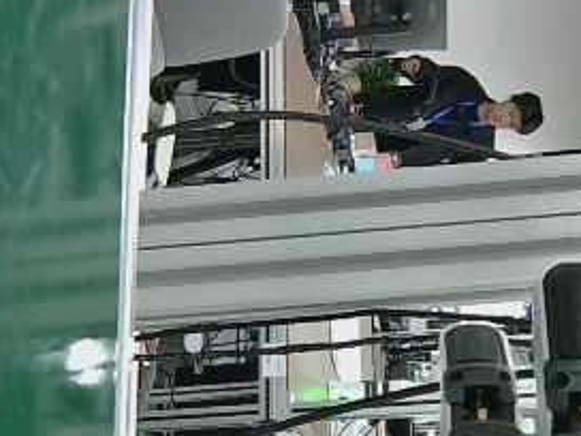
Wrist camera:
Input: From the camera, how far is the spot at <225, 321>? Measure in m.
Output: 0.466 m
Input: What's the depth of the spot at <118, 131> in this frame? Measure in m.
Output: 0.357 m
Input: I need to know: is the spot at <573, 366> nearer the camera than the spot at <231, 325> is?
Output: yes
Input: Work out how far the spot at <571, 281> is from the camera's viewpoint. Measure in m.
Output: 0.235 m
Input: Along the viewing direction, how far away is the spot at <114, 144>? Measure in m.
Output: 0.350 m
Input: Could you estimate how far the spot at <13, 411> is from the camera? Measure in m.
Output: 0.249 m
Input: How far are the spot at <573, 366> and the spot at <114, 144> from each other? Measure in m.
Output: 0.188 m
